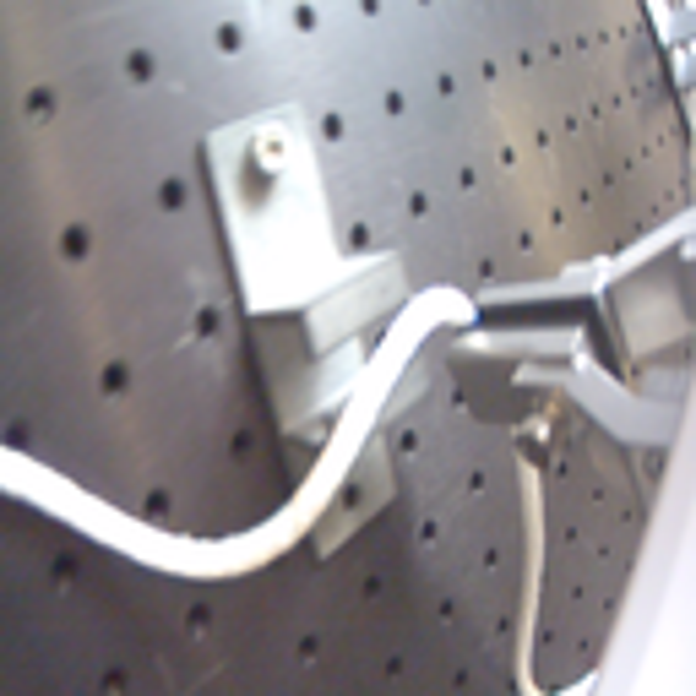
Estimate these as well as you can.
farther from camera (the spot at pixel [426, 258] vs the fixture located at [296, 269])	spot at pixel [426, 258]
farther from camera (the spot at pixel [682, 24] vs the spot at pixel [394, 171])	spot at pixel [682, 24]
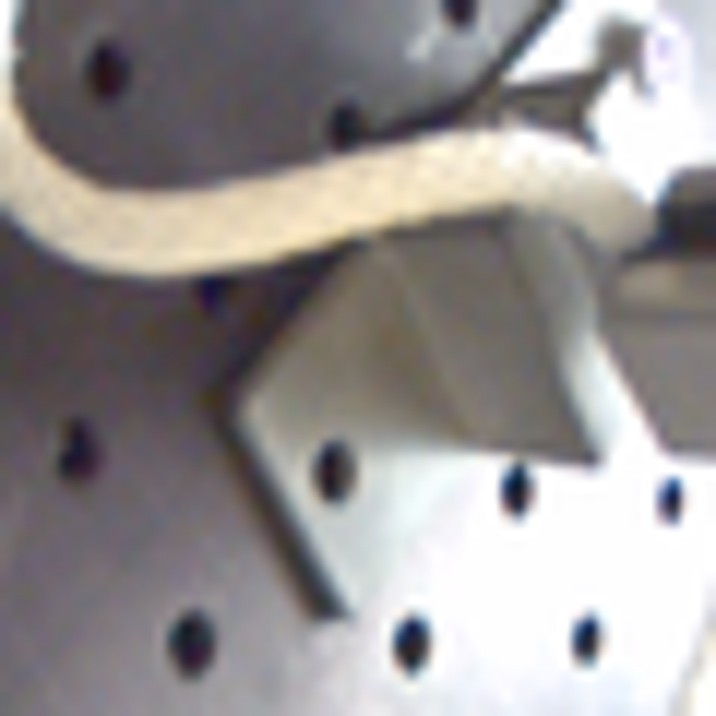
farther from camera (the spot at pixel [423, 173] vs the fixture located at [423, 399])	fixture located at [423, 399]
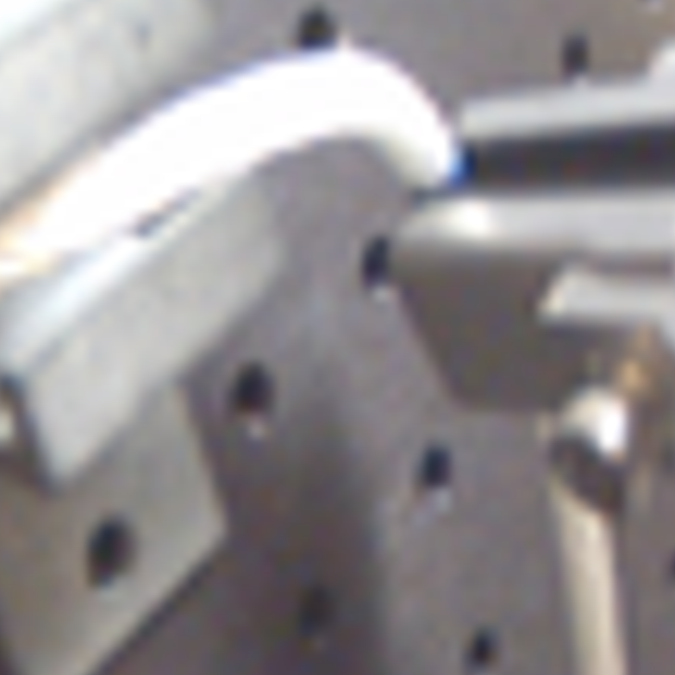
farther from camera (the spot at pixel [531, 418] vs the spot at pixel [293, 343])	spot at pixel [531, 418]
